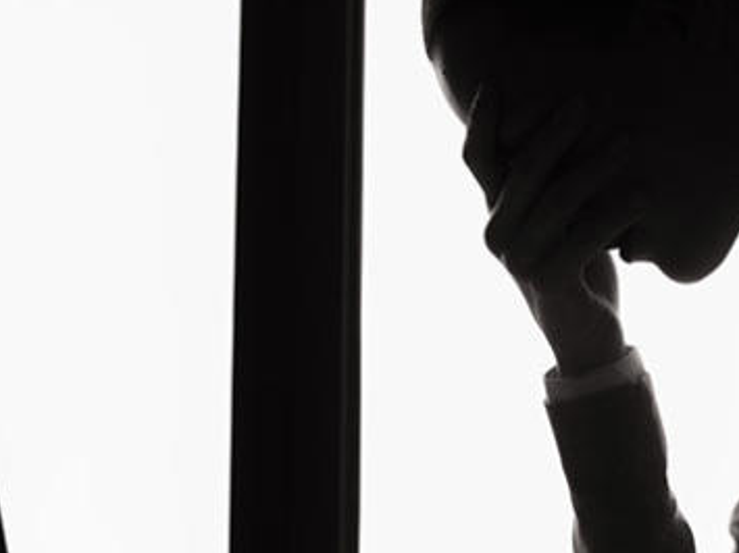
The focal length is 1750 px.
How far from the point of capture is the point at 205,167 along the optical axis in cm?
192

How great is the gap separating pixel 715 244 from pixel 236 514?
822 millimetres

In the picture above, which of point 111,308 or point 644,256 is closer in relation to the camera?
point 644,256

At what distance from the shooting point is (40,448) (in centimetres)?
185

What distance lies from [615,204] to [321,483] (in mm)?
782

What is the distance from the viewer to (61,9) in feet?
6.46

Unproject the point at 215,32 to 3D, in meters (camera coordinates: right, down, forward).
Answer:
(-0.17, -0.26, 1.96)

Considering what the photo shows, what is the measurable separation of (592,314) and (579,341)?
0.07 feet

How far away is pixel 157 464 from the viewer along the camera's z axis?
184 centimetres

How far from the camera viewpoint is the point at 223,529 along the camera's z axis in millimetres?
1827

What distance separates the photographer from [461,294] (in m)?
1.86

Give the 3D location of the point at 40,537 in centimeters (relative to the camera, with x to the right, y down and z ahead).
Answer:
(-33, 27, 182)

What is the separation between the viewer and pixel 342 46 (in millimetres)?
1896

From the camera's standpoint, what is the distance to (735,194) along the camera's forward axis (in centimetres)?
110

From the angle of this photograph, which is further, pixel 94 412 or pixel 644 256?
pixel 94 412

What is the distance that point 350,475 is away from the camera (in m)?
1.82

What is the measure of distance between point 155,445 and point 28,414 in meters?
0.14

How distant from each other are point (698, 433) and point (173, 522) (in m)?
0.55

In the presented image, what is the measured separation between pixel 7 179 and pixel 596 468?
35.6 inches

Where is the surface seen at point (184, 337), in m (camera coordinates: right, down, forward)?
(-0.19, 0.07, 1.88)
